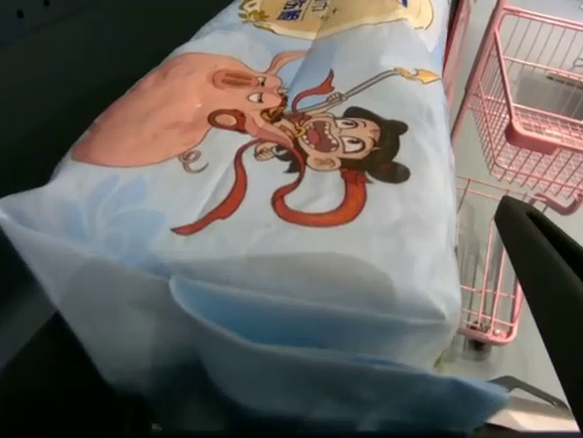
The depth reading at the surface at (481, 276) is 133.2cm.
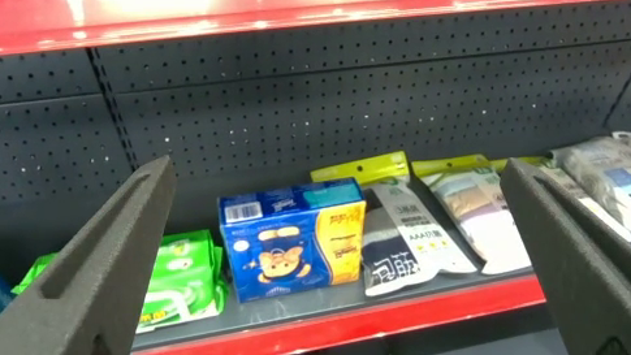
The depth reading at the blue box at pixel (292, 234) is 47.3cm.
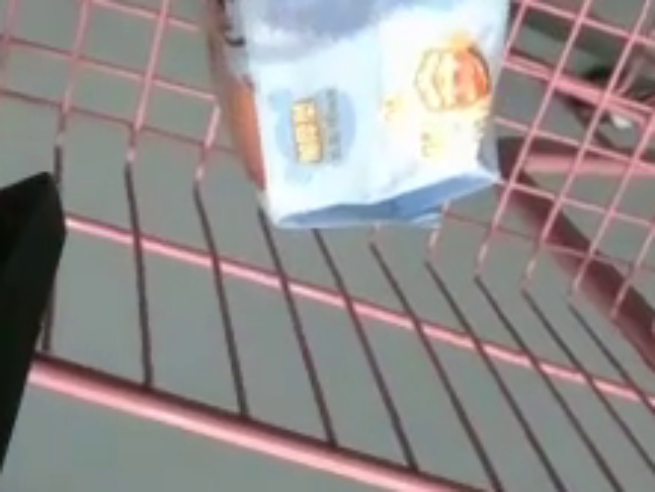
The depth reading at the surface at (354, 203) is 26.5cm.
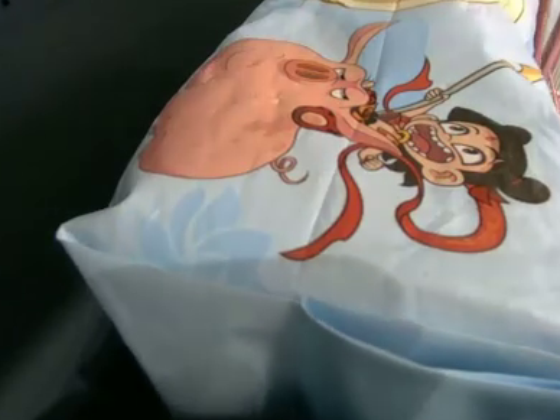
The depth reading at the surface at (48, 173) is 22.7cm.
